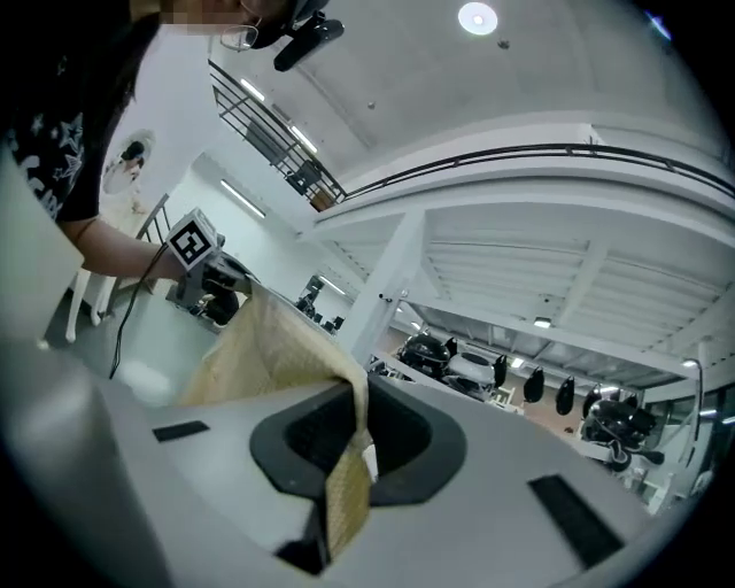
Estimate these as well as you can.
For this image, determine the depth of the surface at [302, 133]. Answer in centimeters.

440.1 centimeters

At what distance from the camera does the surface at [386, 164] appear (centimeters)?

365.2 centimeters

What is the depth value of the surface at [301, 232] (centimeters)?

398.4 centimeters

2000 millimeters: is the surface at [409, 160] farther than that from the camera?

Yes

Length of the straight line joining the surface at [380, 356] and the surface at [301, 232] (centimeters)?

386.1 centimeters

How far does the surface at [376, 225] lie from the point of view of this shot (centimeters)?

197.4 centimeters

